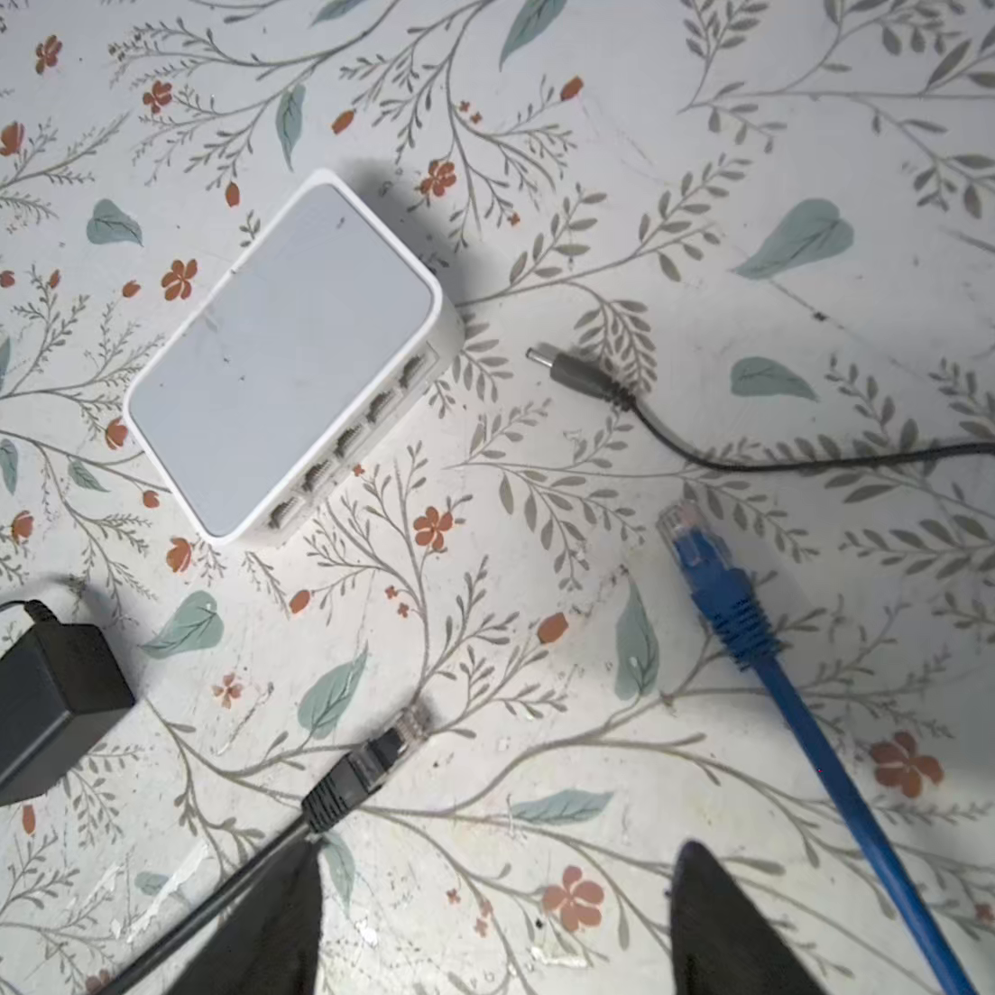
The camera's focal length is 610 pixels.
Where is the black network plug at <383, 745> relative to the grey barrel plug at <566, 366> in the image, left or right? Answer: Left
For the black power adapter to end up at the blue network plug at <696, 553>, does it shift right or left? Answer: Right
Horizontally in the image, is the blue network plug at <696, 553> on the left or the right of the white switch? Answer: Right
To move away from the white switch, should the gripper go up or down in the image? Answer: Down
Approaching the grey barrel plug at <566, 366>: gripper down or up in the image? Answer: Up
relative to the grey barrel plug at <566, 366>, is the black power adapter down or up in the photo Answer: Down
